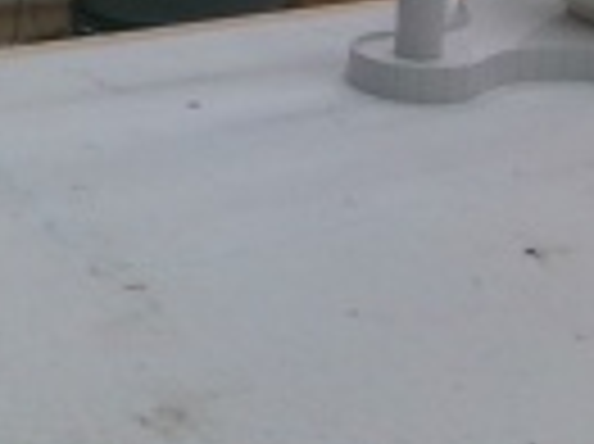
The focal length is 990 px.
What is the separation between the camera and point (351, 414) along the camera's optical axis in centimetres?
22.4

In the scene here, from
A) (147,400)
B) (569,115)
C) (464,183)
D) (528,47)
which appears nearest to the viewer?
(147,400)

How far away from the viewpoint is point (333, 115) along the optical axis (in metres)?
0.39

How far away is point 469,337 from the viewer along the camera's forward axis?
255 mm

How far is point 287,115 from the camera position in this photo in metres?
0.39

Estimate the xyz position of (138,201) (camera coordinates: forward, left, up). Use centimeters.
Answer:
(31.3, 5.1, 0.7)

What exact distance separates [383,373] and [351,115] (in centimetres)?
17.3

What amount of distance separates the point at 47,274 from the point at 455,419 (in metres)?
0.12

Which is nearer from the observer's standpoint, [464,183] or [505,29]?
[464,183]

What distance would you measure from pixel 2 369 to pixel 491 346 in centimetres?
11.8

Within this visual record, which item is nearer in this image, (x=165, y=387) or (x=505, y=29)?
(x=165, y=387)

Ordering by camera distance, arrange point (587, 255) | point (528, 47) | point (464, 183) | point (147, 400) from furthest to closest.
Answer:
point (528, 47)
point (464, 183)
point (587, 255)
point (147, 400)

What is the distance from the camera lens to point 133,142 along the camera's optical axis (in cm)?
35.7

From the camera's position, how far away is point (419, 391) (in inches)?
9.21

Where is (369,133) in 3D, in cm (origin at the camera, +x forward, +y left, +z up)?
(37.8, -2.7, 3.4)

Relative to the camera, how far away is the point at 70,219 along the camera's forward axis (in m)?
0.30

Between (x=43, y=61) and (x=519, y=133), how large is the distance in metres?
0.21

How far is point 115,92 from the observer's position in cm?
40.6

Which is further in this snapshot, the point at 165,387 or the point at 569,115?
the point at 569,115

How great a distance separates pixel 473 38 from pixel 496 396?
0.827ft

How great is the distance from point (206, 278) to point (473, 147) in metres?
0.14

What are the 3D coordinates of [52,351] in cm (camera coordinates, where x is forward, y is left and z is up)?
(23.8, 5.9, -3.1)

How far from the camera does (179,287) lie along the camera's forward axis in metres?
0.27
